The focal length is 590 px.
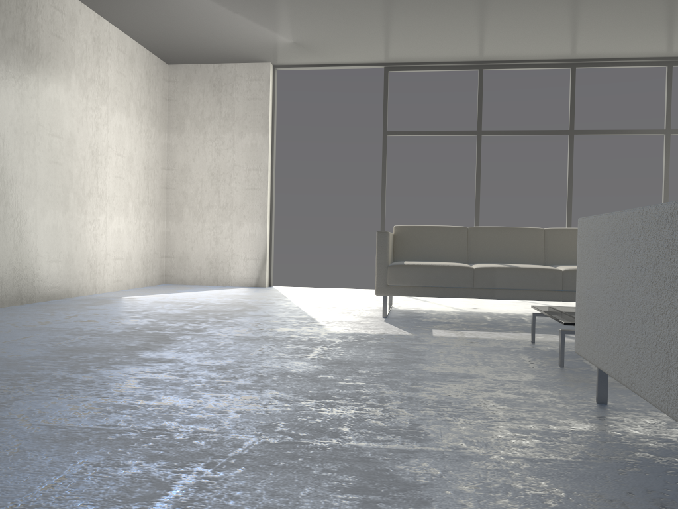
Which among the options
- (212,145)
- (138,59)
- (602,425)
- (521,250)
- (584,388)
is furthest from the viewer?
(212,145)

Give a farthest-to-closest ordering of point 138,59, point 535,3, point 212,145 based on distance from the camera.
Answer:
point 212,145 → point 138,59 → point 535,3

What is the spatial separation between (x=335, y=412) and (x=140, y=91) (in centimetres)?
524

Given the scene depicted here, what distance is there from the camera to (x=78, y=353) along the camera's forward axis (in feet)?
8.27

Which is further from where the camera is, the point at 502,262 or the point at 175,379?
the point at 502,262

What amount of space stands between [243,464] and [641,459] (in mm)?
928

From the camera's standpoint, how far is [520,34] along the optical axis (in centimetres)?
551

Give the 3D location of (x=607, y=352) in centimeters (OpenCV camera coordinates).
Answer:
(72, 26, 157)

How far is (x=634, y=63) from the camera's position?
6.15m

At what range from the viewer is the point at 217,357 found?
250cm

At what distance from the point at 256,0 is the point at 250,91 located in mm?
1744

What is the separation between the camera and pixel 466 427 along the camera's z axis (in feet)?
5.24

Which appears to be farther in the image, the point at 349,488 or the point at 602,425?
the point at 602,425

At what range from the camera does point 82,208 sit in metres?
5.06

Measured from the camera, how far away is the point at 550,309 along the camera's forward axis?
9.60 ft

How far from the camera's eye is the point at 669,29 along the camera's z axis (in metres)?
5.30

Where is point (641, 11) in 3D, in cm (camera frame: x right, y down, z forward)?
(254, -203, 492)

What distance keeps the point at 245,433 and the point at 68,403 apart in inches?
24.2

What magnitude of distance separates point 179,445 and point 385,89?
5.66 metres

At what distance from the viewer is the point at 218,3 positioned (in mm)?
4946

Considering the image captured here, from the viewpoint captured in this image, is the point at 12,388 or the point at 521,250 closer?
the point at 12,388

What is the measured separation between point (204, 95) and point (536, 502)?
20.5 ft

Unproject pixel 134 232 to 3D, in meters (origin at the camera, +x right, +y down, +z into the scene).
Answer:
(-2.09, -0.23, 5.99)
